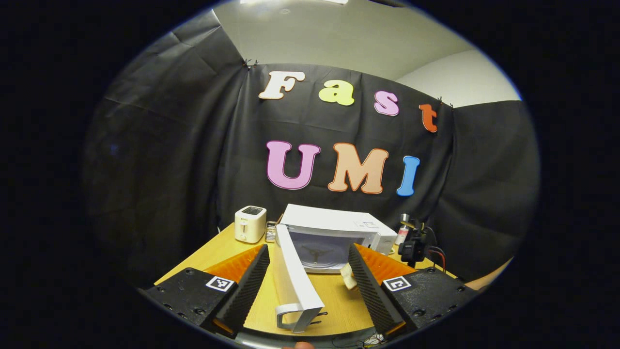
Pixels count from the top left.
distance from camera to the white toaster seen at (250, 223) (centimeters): 63
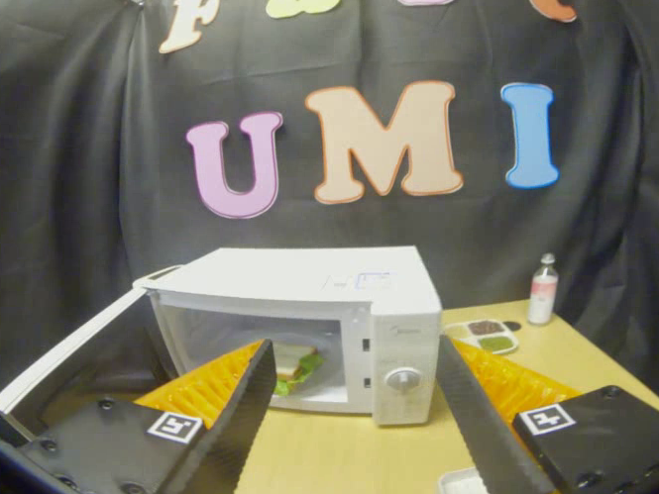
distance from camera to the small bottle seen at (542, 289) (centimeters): 62
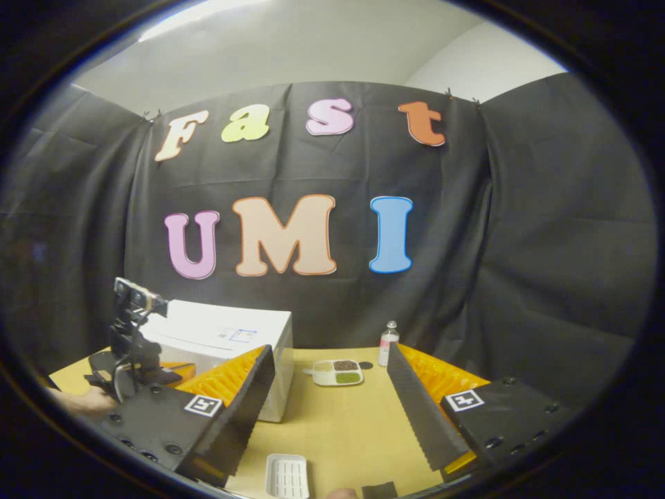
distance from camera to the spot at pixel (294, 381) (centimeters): 58
